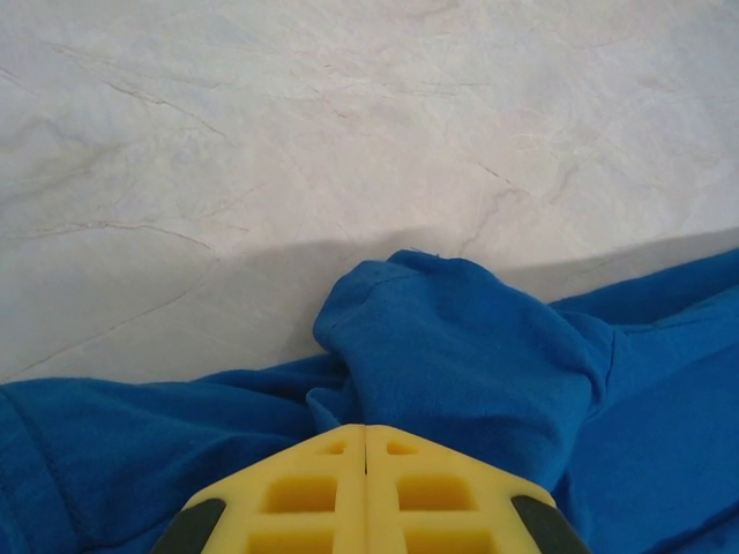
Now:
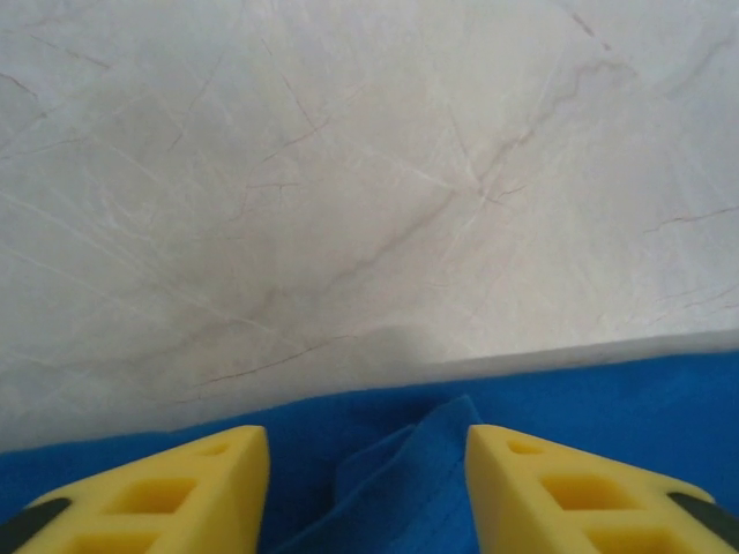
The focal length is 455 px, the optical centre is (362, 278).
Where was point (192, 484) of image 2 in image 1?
on the gripper
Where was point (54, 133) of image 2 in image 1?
[224, 269]
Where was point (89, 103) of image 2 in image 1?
[239, 250]
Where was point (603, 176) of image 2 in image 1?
[525, 253]
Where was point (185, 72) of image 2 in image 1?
[286, 227]
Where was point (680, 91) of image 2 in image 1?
[556, 199]
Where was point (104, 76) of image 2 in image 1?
[246, 235]
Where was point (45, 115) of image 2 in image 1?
[218, 260]
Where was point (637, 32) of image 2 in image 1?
[523, 171]
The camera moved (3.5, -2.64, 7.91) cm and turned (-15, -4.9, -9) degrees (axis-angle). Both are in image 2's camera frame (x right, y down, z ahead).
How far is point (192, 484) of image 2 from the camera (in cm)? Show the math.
In image 1: it moves with the camera, so can't triangulate
Depth by eye ≈ 6.9 cm
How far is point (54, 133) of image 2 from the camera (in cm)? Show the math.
In image 1: (224, 269)
Lens distortion: small
Without the rotation = (224, 269) rotated by (15, 4.9, 9) degrees = (273, 129)
Shift in x = 273 - 54 = 219 px
Pixels from centre = 273 - 362 = -89 px
Depth = (focal length * move right - pixels from centre * move ahead) / shift = (455 * 3.5 - (-89) * 7.91) / 219 = (1592.5 - (-703.99)) / 219 = 2296.49 / 219 = 10.5 cm
